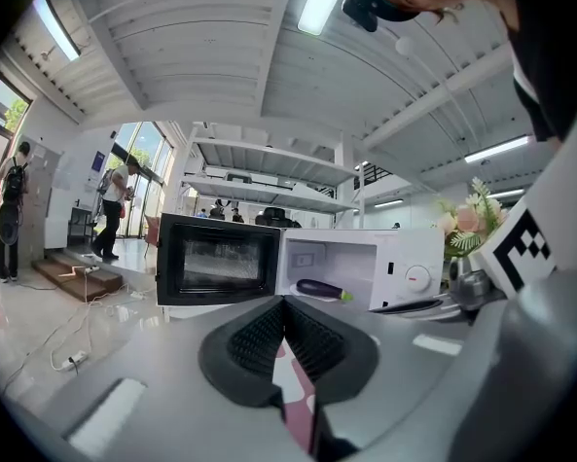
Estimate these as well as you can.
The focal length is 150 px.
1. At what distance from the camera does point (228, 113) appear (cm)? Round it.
I'd say 168 cm.
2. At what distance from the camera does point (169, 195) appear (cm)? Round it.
I'd say 445 cm.
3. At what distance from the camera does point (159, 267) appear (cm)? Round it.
I'd say 28 cm.
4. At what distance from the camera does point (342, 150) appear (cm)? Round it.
I'd say 209 cm.
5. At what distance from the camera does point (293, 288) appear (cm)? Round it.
I'd say 43 cm.
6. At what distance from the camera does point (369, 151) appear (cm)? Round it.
I'd say 233 cm.
